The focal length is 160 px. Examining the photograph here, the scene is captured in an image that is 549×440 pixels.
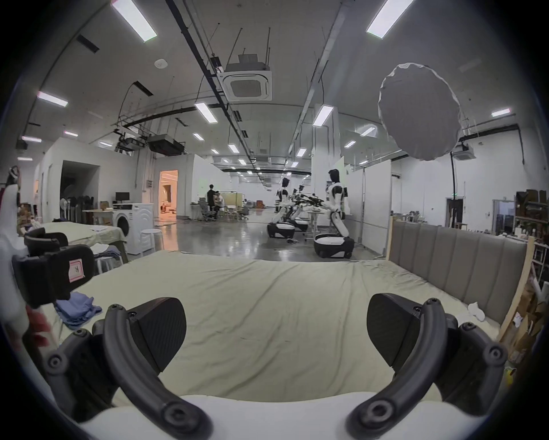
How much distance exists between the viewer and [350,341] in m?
0.388

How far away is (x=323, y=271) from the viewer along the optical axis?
39.74 inches

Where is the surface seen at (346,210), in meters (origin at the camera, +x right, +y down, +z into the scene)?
(1.732, -0.239, 3.662)

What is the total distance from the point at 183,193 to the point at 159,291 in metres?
7.514

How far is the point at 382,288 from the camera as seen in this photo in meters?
0.714

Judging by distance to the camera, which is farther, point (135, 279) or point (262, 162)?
point (262, 162)

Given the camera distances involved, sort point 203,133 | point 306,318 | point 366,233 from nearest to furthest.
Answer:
point 306,318, point 366,233, point 203,133

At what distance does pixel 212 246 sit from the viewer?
319.7 cm

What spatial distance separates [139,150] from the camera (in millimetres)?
5510

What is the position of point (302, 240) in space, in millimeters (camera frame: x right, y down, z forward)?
(726, 516, 4134)

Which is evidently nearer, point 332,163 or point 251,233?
point 251,233

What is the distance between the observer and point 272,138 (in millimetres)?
8425

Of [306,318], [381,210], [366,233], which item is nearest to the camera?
[306,318]

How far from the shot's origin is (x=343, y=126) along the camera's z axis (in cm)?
662.3

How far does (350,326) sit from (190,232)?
16.301 ft

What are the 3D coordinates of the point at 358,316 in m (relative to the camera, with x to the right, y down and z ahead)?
(0.332, 0.380, 0.520)

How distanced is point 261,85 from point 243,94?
0.537 meters

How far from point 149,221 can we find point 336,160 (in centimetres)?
656.6

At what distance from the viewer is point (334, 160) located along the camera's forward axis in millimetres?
6134

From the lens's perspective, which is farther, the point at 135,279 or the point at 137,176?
the point at 137,176

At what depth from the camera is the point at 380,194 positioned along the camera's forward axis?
267.3 centimetres

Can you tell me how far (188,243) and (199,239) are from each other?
45.9 centimetres

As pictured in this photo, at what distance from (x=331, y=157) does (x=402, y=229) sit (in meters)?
5.924
